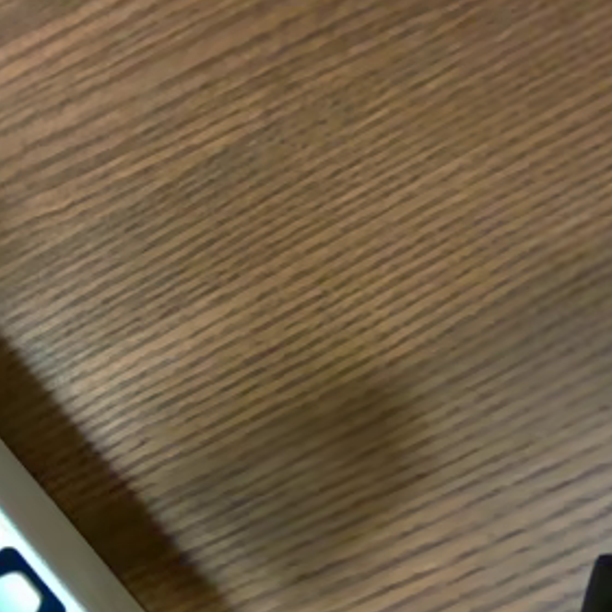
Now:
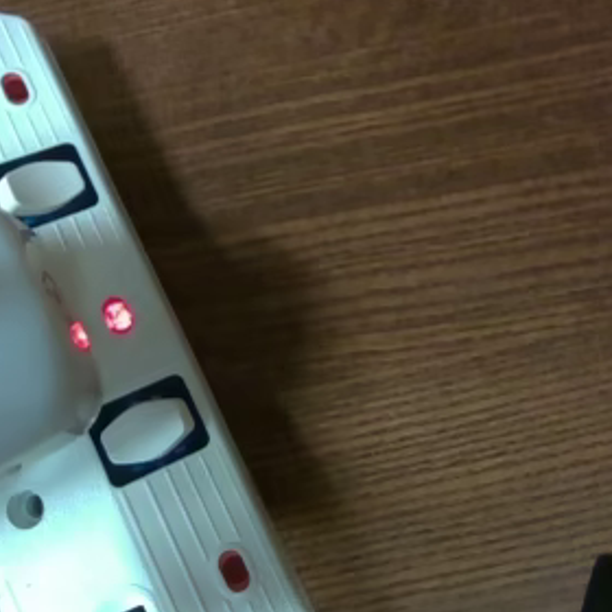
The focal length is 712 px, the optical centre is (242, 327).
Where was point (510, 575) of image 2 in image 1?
[256, 418]
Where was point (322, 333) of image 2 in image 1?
out of view
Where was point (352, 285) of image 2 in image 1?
[8, 143]
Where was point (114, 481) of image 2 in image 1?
out of view
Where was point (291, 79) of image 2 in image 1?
out of view
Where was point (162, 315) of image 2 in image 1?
out of view
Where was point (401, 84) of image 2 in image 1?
out of view
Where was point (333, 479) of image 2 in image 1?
[44, 366]
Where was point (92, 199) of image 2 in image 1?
out of view
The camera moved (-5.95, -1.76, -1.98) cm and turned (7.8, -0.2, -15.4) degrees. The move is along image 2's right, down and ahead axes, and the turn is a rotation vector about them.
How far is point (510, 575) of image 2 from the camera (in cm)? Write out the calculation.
Match in image 1: (256, 418)
Lens distortion: small
Corrected for the turn = (256, 418) rotated by (-7.8, 0.2, 15.4) degrees = (220, 519)
Parallax in x = 220 - 510 = -290 px
Pixels from centre = 220 - 242 = -22 px
Depth = (focal length * move right - pixels from centre * move ahead) / parallax = (712 * (-5.95) - (-22) * (-1.98)) / (-290) = (-4236.4 - 43.56) / (-290) = -4279.96 / (-290) = 14.8 cm
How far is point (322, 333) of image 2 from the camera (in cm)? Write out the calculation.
Match in image 1: out of view, so can't triangulate
Depth: about 15.6 cm
